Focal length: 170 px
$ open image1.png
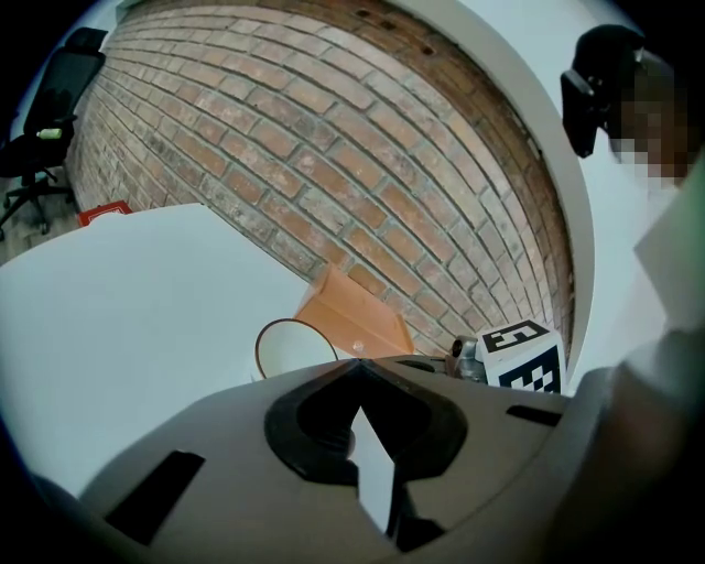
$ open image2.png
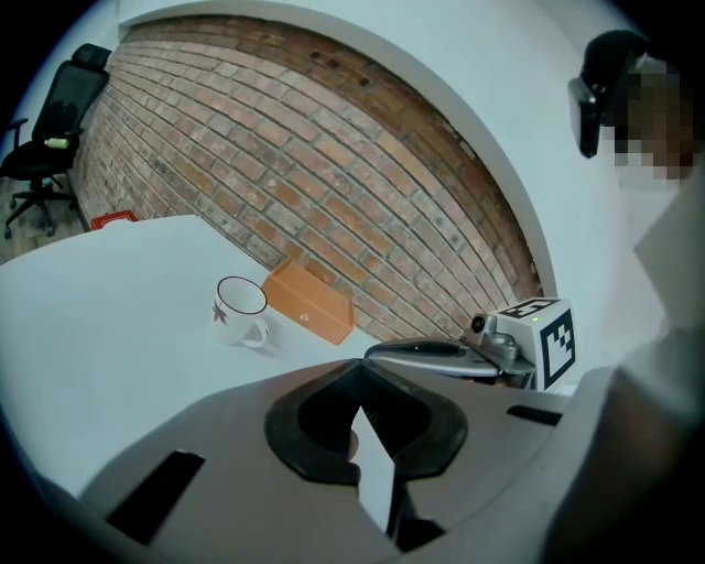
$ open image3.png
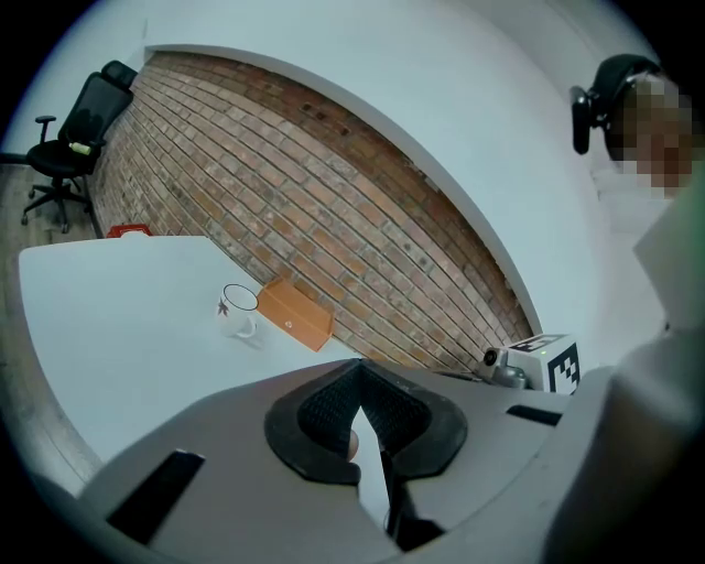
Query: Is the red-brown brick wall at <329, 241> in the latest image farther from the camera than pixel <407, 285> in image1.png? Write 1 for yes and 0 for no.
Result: 1
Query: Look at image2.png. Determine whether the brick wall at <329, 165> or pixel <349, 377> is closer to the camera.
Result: Pixel <349, 377>.
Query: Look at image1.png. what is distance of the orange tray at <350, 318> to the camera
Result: 10.6 inches.
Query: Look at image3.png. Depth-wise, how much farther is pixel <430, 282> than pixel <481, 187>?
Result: 7.8 inches.
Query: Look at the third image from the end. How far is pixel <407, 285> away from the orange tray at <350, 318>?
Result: 7.6 inches.
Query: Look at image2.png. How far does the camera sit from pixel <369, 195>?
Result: 16.5 inches.
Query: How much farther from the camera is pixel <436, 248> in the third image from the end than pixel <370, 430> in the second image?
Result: 4.0 inches.
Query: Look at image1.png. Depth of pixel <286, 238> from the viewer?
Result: 13.6 inches.
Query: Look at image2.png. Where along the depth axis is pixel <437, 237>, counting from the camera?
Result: 18.6 inches.
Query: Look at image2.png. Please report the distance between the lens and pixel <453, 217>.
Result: 17.8 inches.
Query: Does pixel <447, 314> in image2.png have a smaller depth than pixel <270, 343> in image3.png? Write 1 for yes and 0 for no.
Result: 0
